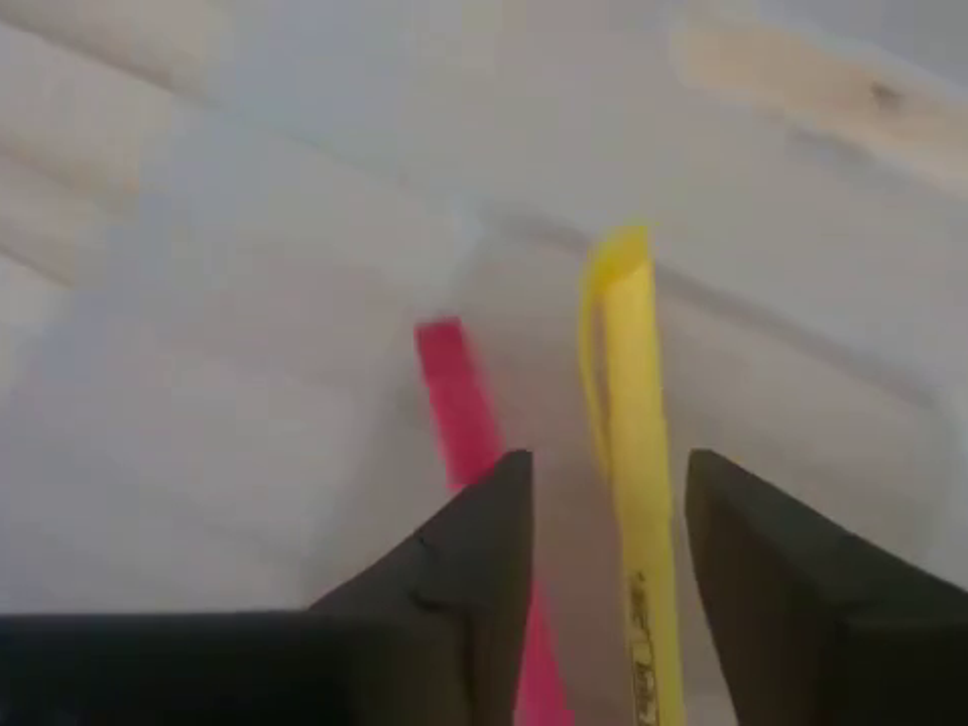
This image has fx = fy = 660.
Which object has less sideways clearance from the picture's right border, the yellow marker @ (x=628, y=432) or the pink marker @ (x=458, y=392)?
the yellow marker
If a zoomed-in crop is centered on the yellow marker @ (x=628, y=432) and I want it on the pink marker @ (x=458, y=392) instead, which way do I slide the crop, right or left?
left
